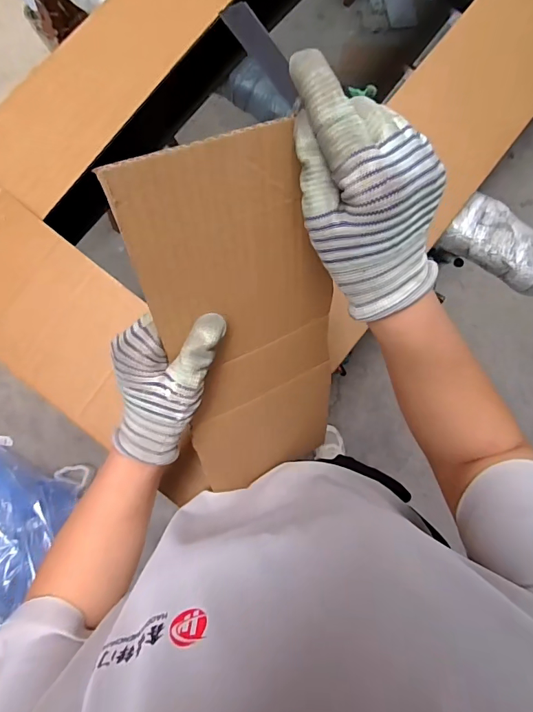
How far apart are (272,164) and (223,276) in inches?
2.96

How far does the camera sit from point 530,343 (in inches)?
58.11

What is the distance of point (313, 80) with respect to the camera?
0.20 m

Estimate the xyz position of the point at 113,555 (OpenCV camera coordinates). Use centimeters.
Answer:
(-12.4, 16.1, 34.5)

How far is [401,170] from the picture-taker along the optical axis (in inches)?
7.92

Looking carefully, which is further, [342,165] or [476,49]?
[476,49]

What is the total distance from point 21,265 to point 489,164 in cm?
63.3

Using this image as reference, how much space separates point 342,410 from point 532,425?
72.0 cm

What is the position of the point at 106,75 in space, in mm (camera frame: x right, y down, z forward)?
(-220, -385, 575)

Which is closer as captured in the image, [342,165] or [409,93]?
[342,165]

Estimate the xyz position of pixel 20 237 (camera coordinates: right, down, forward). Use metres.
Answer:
(-0.306, -0.147, 0.527)

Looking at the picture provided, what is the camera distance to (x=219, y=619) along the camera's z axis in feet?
0.83

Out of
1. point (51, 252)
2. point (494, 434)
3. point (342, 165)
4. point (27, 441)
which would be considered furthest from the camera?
point (27, 441)

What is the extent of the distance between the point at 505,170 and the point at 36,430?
193.2cm

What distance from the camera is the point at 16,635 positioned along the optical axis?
0.31 metres

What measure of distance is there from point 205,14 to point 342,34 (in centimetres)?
145.2

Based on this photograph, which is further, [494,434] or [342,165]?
[494,434]

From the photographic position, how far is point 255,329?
1.089 ft

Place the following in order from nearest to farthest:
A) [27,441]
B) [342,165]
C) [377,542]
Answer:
[342,165]
[377,542]
[27,441]

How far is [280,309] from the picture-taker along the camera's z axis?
13.14 inches

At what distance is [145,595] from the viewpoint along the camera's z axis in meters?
0.30

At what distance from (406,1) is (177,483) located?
6.493 feet

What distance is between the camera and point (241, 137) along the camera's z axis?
0.23 metres
